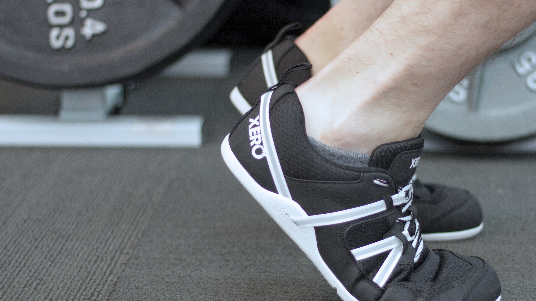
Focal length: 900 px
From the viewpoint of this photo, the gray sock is 75 cm away.
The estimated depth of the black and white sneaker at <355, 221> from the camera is 75 cm.
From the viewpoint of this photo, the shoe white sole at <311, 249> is 76 cm away.
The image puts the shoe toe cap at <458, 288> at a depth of 77 cm.
